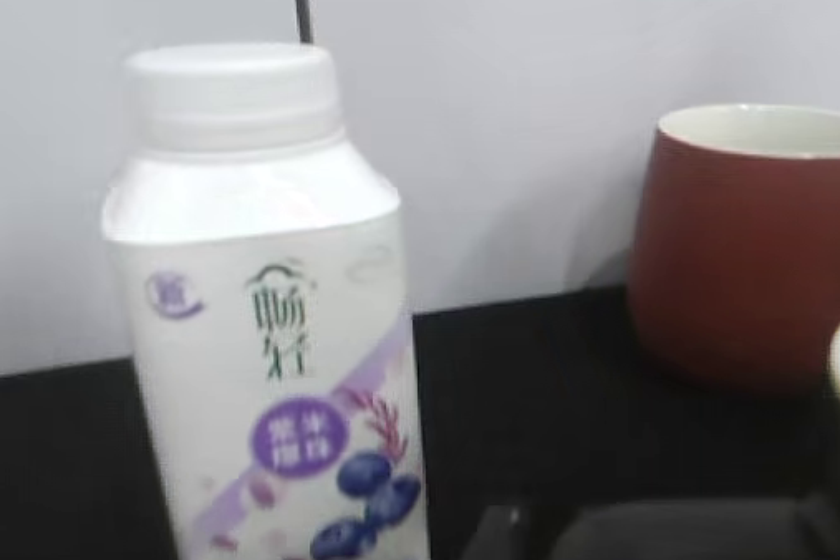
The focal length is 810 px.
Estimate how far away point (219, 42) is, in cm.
27.0
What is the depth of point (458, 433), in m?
0.251
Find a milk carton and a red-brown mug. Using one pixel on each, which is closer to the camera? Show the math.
Milk carton: at (267, 338), depth ~ 15.8 cm
Red-brown mug: at (769, 242), depth ~ 24.9 cm
Depths: 15.8 < 24.9
Closer to the camera: milk carton
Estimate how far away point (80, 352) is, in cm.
29.4
